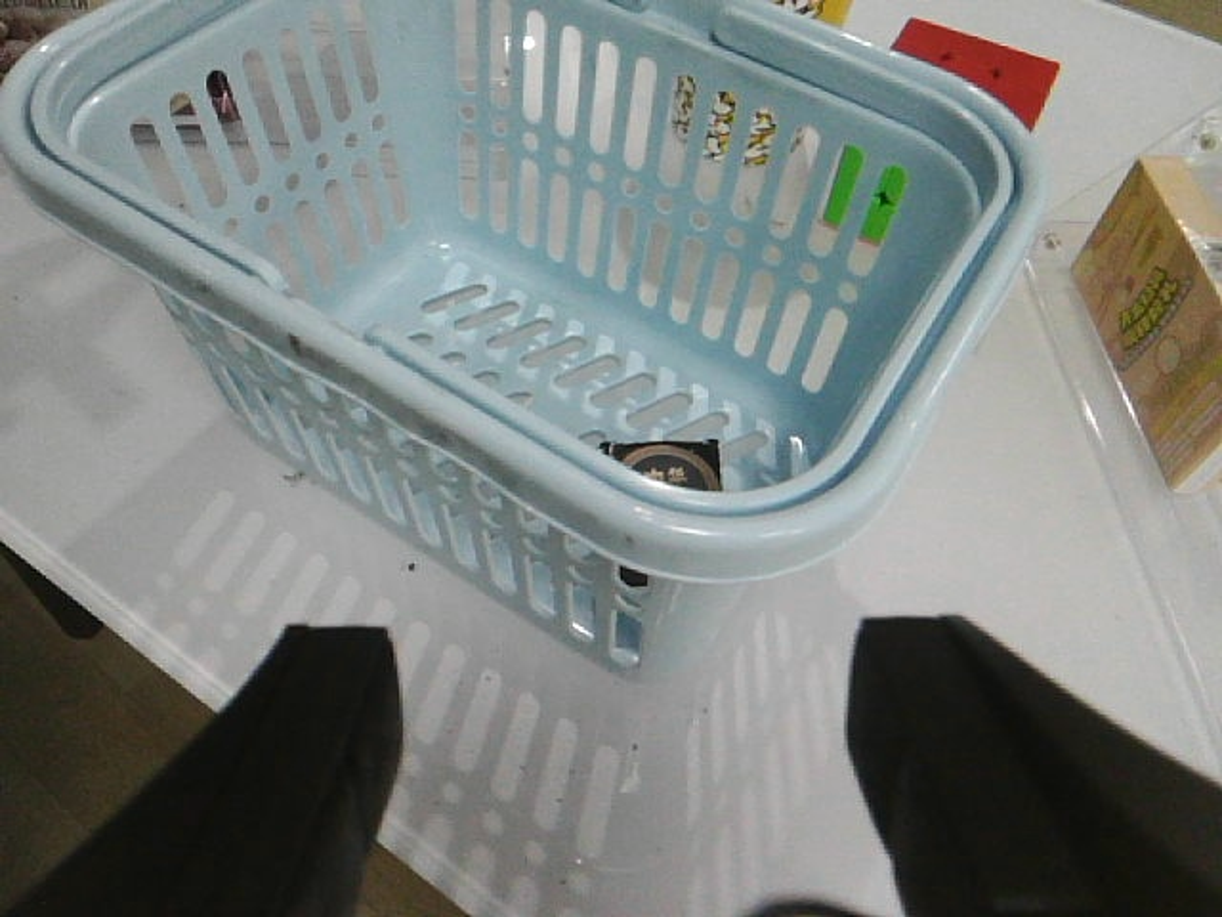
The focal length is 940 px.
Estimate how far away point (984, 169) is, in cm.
33.0
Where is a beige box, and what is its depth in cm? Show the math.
Location: (1148, 262)
Endpoints: (1147, 157), (1147, 436)
Size in the image = 436 - 157 = 279 px
True size ≈ 14.4 cm
Depth = focal length * true size / size in the image = 940 * 14.4 / 279 = 48.5 cm
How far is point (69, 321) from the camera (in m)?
0.492
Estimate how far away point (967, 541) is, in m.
0.452
